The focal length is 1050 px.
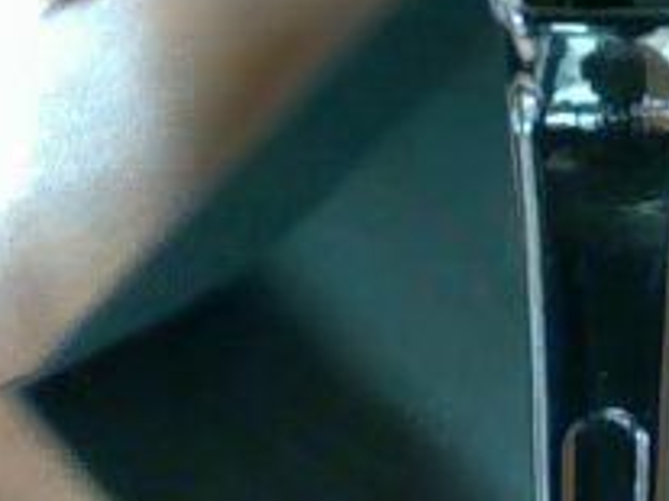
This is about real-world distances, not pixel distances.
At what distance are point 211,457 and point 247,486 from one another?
0.048 ft

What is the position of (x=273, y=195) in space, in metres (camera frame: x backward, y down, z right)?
(-0.331, -0.016, -0.016)

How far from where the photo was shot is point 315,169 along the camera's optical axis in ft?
1.100

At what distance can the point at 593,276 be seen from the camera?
0.070 metres

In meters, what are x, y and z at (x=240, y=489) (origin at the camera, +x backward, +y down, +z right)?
(-0.351, 0.078, -0.029)

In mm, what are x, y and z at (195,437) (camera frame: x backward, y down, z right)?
(-355, 61, -43)

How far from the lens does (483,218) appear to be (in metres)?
0.341

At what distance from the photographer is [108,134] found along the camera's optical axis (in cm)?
40.5

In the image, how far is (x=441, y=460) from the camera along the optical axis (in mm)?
353

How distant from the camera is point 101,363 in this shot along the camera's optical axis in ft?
1.148

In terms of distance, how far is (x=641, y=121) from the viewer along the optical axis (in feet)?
0.217

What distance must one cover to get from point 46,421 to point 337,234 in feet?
0.350

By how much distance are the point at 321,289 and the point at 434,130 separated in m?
0.067

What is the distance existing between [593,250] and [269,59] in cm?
31.3

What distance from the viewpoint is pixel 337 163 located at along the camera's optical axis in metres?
0.344

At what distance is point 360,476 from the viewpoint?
14.46 inches

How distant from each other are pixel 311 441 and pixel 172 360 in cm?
5.3

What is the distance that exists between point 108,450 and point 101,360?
3.3cm
